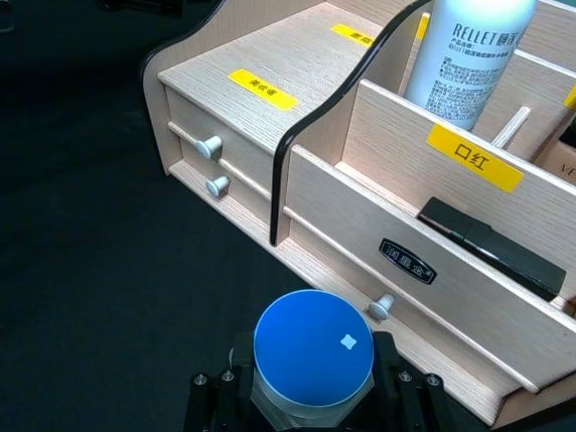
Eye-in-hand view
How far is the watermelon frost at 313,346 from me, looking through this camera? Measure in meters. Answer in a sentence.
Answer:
In camera coordinates, the watermelon frost at 313,346 has a depth of 0.172 meters.
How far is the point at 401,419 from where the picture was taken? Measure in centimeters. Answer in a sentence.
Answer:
The point at 401,419 is at a depth of 12.6 centimeters.
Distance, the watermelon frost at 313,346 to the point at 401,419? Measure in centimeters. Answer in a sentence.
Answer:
The distance of the watermelon frost at 313,346 from the point at 401,419 is about 5.4 centimeters.
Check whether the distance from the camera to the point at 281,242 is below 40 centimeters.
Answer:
yes
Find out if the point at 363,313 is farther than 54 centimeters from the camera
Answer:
no
